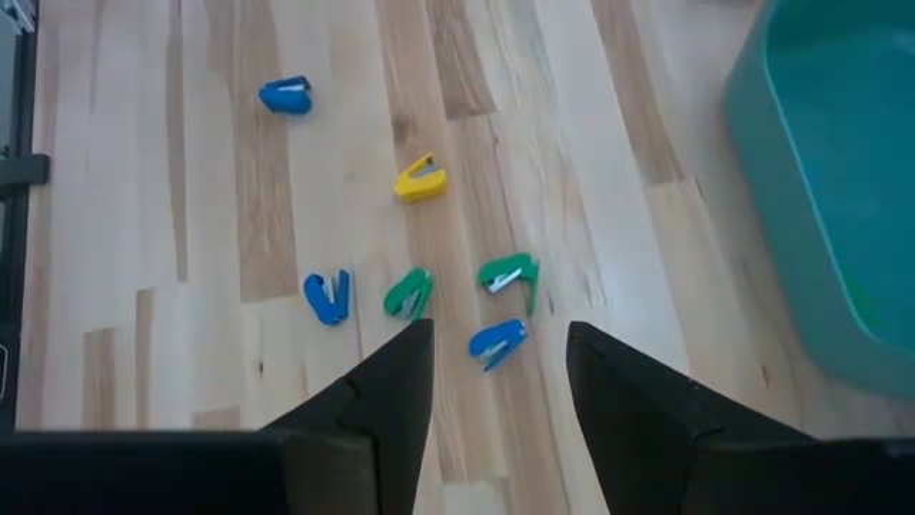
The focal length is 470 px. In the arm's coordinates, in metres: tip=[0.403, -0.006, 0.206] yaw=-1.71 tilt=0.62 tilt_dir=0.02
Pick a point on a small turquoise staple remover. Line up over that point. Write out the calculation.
Small turquoise staple remover: at (496, 341)
Going straight down, the gripper lands at: (510, 365)
Error right in the image ≈ -0.008 m
Error up in the image ≈ 0.016 m
Image right, in the arm's axes = (cos(yaw), sin(yaw)) = (cos(-1.71), sin(-1.71)) = (-0.139, -0.990)
Image up, in the arm's axes = (-sin(yaw), cos(yaw)) = (0.990, -0.139)
Move = error right · image right + error up · image up = -0.008 · (-0.139, -0.990) + 0.016 · (0.990, -0.139) = (0.017, 0.006) m
New position = tip + move = (0.403, -0.006) + (0.017, 0.006) = (0.420, 0.000) m
Distance to move = √(0.017² + 0.006²) = 0.018 m
Already lined up (within 0.02 m)? 0.018 < 0.02, so yes
